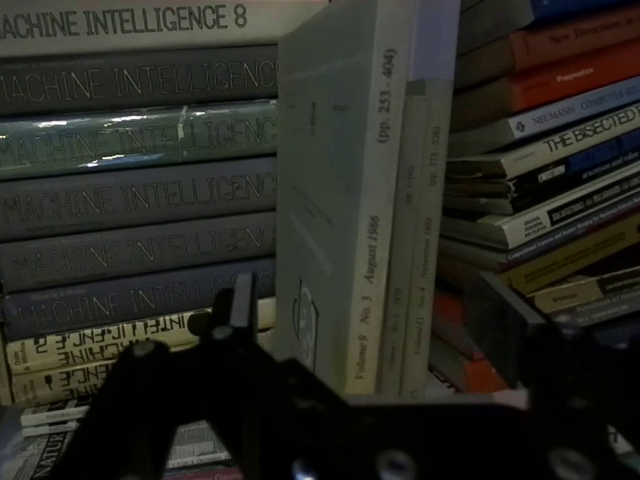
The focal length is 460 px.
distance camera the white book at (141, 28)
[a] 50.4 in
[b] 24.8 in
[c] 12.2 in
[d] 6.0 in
[c] 12.2 in
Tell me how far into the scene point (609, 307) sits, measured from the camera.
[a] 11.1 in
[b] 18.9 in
[b] 18.9 in
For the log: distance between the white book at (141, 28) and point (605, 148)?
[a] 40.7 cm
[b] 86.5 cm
[a] 40.7 cm
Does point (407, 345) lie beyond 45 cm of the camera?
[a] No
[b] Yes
[a] No
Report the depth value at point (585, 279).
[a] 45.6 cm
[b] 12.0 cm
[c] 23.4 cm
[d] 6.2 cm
[a] 45.6 cm
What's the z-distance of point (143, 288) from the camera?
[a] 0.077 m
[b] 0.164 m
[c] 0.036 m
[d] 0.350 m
[d] 0.350 m
